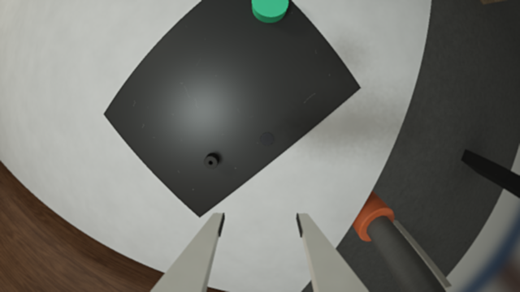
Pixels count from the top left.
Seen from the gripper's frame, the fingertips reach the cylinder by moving 1 cm to the right, 20 cm up and 16 cm forward.
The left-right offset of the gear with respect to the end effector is 8 cm to the left.
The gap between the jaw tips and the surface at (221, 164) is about 20 cm.
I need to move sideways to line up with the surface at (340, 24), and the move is 13 cm to the right.
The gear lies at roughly 31 cm from the camera.
